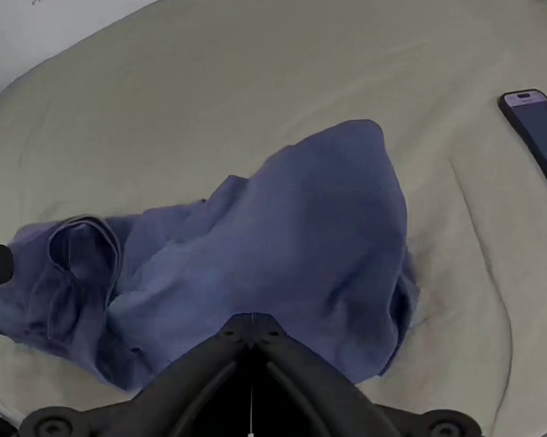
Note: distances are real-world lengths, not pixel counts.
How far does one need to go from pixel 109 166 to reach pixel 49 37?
115.3 centimetres

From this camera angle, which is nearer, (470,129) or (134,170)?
(470,129)

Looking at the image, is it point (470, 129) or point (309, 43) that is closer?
point (470, 129)

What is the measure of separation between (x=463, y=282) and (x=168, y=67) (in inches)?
18.17

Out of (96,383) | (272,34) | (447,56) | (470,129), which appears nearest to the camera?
(96,383)

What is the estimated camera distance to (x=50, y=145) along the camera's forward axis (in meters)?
0.369

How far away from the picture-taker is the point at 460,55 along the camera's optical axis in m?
0.257

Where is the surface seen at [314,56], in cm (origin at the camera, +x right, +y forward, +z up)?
(5.3, 30.8, 19.6)

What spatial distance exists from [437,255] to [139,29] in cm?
80.4

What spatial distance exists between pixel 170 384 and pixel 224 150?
228mm

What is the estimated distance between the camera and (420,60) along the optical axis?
26.7cm

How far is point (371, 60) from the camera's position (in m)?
0.283

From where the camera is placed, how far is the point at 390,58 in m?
0.278

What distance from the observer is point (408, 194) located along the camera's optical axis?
0.204 m

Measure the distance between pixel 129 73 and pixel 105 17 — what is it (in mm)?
766

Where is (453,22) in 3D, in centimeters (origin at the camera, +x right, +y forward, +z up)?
(26.8, 29.1, 27.3)

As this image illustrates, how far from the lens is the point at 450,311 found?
15.9cm

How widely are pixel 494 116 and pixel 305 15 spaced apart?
12.72 inches

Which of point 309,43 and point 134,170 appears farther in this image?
point 309,43

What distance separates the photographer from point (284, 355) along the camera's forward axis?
7.9 cm

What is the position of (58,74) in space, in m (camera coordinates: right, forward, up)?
(-0.639, 0.608, 0.417)

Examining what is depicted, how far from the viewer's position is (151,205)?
250 mm

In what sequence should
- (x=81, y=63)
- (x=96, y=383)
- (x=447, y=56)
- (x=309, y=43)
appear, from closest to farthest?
(x=96, y=383)
(x=447, y=56)
(x=309, y=43)
(x=81, y=63)
